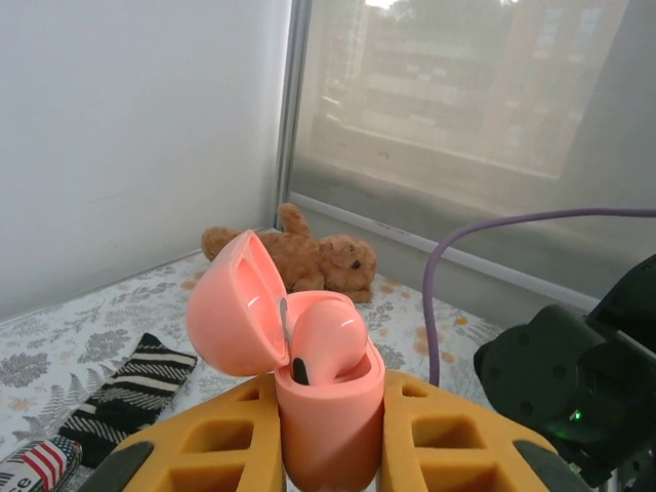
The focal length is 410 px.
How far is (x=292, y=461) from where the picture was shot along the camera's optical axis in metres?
0.077

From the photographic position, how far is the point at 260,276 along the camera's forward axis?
93 mm

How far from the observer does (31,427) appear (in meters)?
0.411

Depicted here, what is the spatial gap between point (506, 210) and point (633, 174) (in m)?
0.202

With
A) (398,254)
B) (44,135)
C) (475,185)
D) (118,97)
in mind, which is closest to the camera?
(44,135)

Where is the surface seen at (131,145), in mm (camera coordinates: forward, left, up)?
(667, 319, 168)

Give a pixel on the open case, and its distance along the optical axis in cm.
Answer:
(328,409), 7.0 cm

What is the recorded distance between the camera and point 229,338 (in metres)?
0.069

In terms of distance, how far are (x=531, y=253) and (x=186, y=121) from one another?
695 mm

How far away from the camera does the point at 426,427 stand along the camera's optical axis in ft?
0.230

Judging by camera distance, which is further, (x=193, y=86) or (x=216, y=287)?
(x=193, y=86)

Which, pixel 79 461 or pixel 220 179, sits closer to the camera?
pixel 79 461

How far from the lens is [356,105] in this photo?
0.881 meters

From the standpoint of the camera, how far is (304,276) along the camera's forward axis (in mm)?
697

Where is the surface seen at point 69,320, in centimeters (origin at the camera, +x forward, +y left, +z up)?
(56.7, 36.1, -10.5)

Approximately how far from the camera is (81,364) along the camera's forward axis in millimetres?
498

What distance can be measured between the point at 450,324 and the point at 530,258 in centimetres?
22.2

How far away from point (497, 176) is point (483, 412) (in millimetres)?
777
